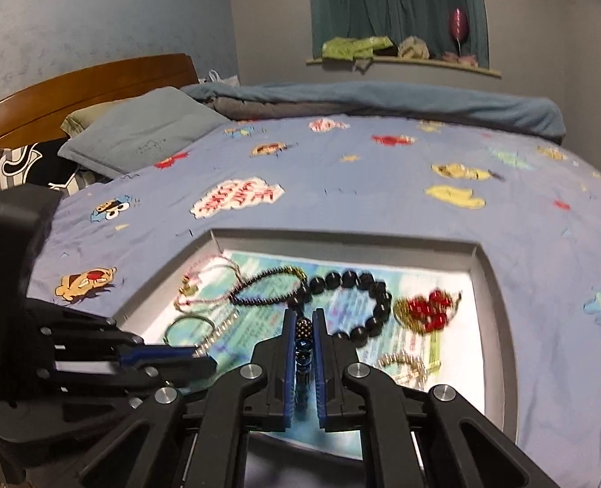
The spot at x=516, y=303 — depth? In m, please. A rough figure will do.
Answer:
The camera sees the spot at x=516, y=303 at a depth of 0.18m.
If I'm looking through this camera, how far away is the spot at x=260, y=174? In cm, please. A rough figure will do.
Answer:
The distance between the lens and the spot at x=260, y=174 is 54cm.
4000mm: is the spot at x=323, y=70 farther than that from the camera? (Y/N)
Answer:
N
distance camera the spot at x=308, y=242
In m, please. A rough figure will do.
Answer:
Relative to the camera, the spot at x=308, y=242 sits at a depth of 0.28m.
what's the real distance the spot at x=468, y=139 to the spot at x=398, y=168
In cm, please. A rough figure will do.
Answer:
The Euclidean distance from the spot at x=468, y=139 to the spot at x=398, y=168 measures 41cm.
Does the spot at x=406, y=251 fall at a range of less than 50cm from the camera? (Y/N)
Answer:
Y
